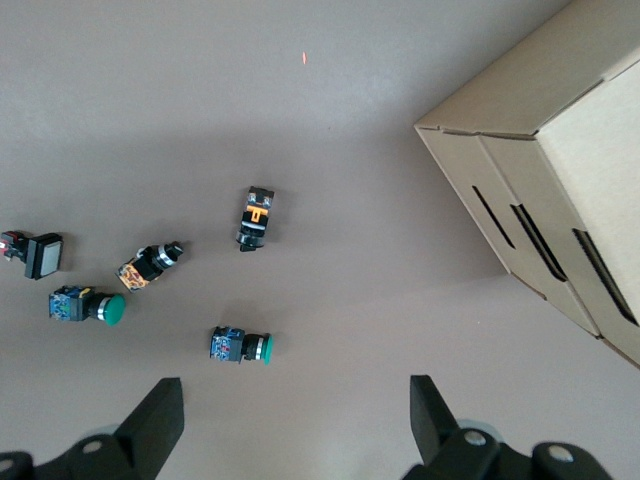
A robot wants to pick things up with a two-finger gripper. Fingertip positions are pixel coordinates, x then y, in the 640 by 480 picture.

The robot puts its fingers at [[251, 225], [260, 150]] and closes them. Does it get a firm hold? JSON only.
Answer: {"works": false, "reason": "finger_hits_object"}

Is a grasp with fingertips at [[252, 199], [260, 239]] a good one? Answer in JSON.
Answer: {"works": false, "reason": "too_narrow"}

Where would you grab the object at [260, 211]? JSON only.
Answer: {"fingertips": [[235, 215], [276, 224]]}

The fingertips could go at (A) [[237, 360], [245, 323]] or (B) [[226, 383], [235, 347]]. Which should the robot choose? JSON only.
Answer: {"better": "A", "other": "finger_hits_object"}

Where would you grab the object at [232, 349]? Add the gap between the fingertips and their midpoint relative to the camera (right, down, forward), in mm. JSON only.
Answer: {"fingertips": [[209, 344], [276, 346]], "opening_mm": 90, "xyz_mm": [-107, 140, 522]}

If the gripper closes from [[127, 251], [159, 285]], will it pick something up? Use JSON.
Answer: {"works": true}

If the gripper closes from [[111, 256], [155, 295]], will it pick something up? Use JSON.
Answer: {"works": true}

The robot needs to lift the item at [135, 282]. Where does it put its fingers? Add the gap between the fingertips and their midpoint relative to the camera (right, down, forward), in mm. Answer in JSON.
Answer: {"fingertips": [[135, 243], [169, 277]], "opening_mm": 59, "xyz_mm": [-210, 24, 479]}

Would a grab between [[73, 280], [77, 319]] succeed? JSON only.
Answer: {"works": true}

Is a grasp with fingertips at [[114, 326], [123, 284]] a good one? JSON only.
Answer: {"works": true}

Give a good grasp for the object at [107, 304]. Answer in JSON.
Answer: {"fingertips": [[91, 280], [91, 320]]}

